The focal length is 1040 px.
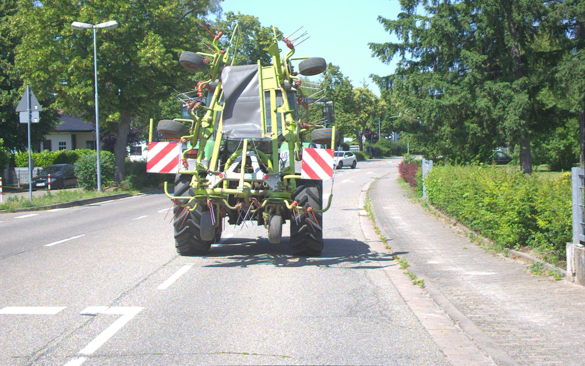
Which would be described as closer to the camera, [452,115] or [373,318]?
[373,318]

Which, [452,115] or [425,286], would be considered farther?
[452,115]

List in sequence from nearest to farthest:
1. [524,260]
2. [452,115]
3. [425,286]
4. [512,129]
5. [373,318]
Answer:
1. [373,318]
2. [425,286]
3. [524,260]
4. [452,115]
5. [512,129]

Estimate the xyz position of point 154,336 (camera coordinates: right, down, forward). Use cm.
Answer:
(-119, 136, 909)

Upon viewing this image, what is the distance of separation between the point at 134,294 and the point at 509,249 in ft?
20.8

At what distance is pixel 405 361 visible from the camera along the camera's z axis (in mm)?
7998

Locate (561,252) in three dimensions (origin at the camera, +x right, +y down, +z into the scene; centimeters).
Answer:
(356, 96, 1373)

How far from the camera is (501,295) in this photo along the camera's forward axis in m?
11.7

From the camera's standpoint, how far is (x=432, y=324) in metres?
10.0

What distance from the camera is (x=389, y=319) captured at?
1026 cm

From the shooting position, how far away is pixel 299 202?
1573cm

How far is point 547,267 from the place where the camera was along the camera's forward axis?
1340cm

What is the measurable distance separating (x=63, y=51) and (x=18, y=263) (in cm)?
2759

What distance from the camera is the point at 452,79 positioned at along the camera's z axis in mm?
37945

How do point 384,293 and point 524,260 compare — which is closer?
point 384,293

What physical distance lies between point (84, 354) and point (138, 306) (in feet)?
8.67

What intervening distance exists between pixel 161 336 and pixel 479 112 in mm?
28312

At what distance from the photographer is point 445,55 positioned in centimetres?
3796

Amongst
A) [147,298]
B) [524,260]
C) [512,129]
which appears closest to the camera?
[147,298]

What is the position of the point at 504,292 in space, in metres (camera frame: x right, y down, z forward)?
(2.45, 1.29, 11.95)

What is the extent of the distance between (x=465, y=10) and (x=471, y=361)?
30.8 metres

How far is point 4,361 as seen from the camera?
800 cm

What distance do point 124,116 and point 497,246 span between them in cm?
2658
